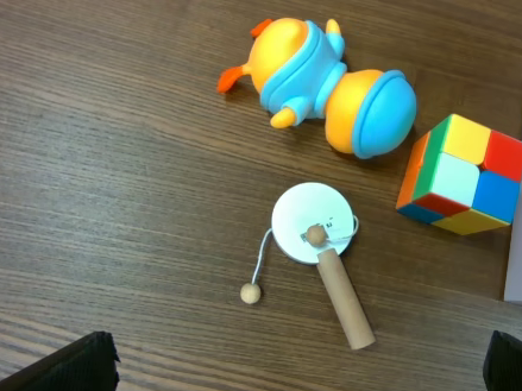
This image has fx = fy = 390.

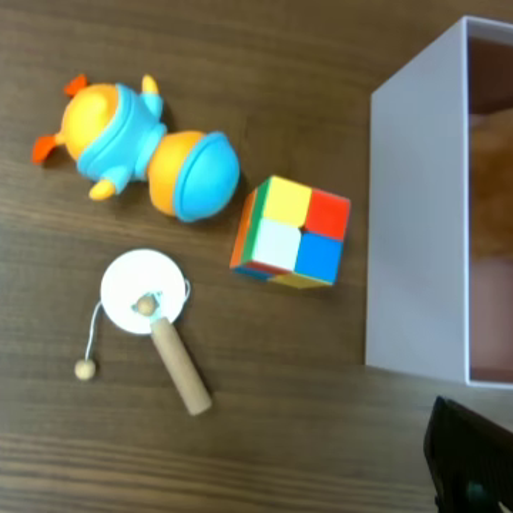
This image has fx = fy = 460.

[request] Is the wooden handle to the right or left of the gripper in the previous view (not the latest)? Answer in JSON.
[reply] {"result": "right"}
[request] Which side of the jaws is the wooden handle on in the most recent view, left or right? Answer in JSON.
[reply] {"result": "left"}
